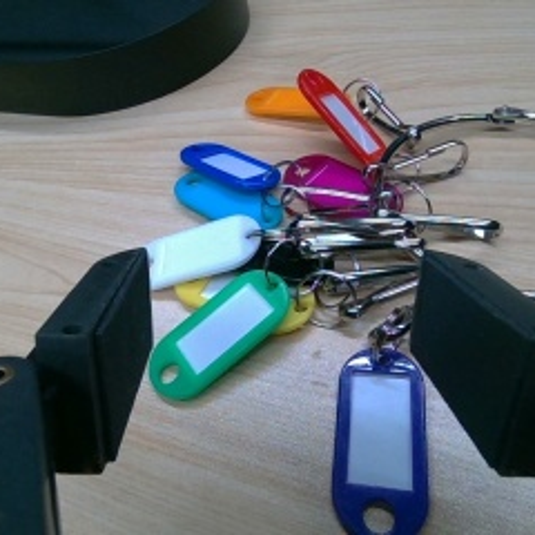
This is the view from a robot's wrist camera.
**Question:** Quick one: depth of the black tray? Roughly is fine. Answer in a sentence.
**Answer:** The image puts the black tray at a depth of 12 in.

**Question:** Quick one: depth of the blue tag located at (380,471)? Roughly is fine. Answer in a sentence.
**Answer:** The image puts the blue tag located at (380,471) at a depth of 4 in.

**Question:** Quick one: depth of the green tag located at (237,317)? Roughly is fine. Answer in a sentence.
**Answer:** The image puts the green tag located at (237,317) at a depth of 5 in.

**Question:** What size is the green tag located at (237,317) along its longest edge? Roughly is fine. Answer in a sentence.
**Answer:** The true length of the green tag located at (237,317), not its pixel size, is 2 in.

